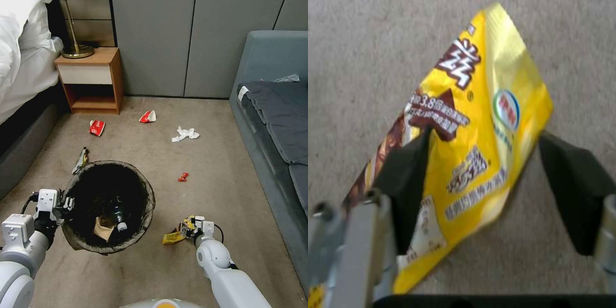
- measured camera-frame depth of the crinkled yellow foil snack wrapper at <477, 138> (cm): 12.2
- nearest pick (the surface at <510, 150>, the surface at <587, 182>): surface at <587, 182>
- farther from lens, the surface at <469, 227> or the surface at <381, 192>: surface at <469, 227>
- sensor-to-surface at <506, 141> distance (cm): 12.2
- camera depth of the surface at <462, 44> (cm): 12.3
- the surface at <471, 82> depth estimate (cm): 12.0
